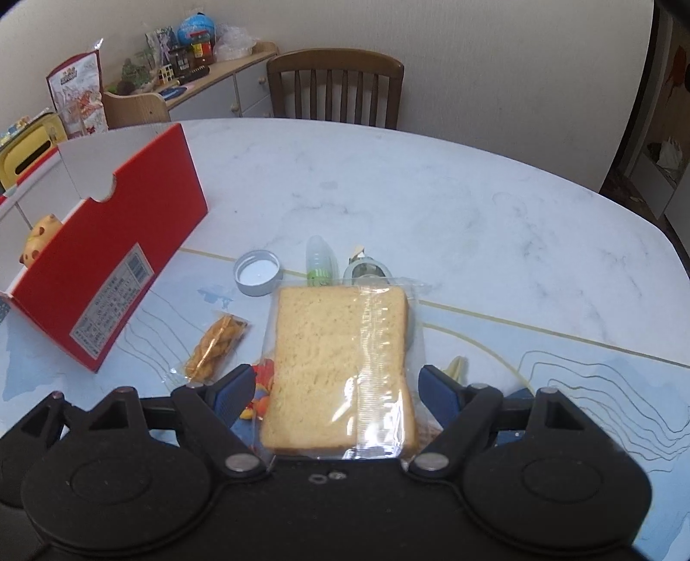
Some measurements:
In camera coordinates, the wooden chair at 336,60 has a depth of 817 millimetres.
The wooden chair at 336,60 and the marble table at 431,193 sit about 803 millimetres from each other.
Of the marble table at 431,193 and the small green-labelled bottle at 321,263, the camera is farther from the marble table.
